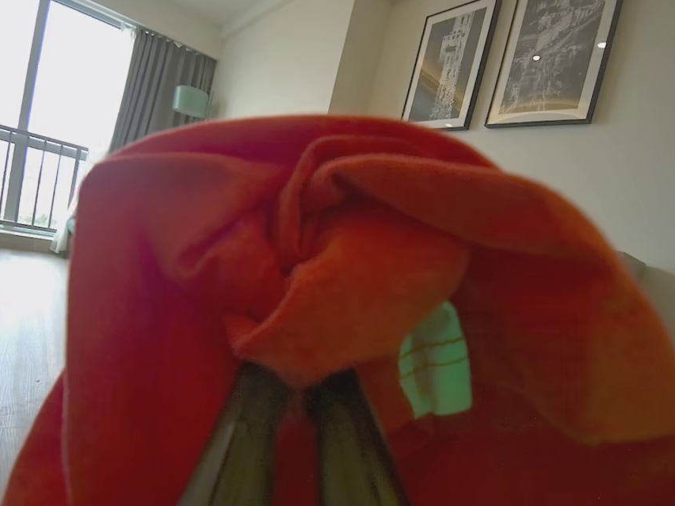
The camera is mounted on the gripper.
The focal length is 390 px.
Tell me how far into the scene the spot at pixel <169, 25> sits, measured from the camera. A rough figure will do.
Its depth is about 289 centimeters.
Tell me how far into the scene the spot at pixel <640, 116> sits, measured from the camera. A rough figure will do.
Its depth is about 126 centimeters.
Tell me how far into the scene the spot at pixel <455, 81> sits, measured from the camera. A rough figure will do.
Its depth is about 175 centimeters.
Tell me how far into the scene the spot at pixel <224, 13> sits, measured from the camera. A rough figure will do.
Its depth is about 288 centimeters.
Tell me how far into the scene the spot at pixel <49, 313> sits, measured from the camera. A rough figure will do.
Its depth is about 173 centimeters.
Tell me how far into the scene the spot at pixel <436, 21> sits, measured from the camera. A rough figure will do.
Its depth is about 187 centimeters.
